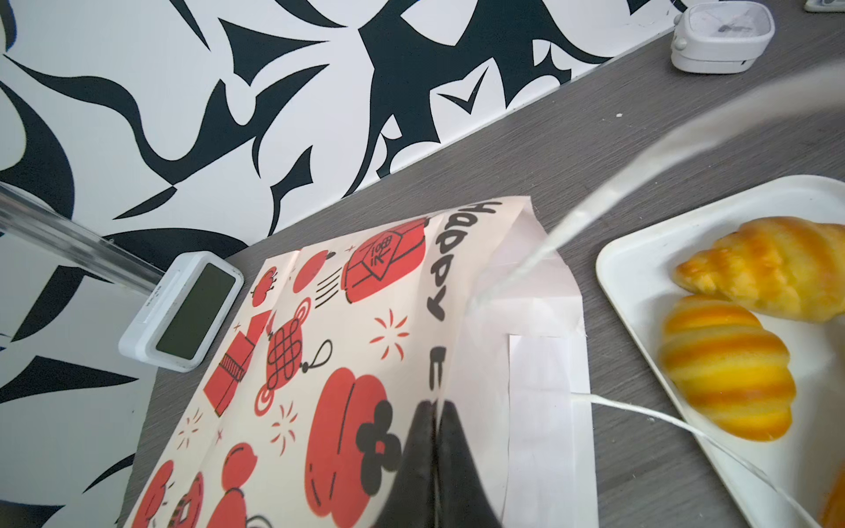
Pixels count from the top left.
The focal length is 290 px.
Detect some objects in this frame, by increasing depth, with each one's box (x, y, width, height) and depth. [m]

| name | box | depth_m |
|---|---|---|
| yellow bread | [659, 295, 137, 146] | 0.190 |
| white digital timer | [671, 1, 104, 72] | 0.354 |
| white digital timer | [118, 252, 126, 120] | 0.357 |

